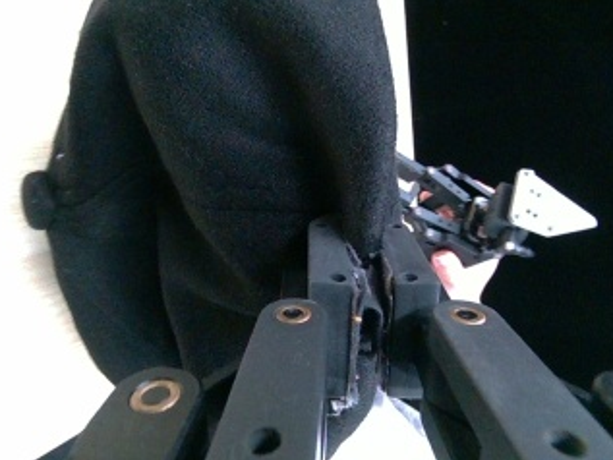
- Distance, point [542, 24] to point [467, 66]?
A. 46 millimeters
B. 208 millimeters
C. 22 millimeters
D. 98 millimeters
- B. 208 millimeters
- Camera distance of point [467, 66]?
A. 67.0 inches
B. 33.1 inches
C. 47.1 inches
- C. 47.1 inches
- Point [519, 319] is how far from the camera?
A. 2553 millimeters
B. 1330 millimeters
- B. 1330 millimeters
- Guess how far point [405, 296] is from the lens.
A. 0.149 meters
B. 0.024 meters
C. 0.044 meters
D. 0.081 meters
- D. 0.081 meters
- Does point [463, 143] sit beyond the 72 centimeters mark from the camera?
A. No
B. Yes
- B. Yes
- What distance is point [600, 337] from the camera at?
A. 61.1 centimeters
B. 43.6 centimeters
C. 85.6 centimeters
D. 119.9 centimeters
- D. 119.9 centimeters
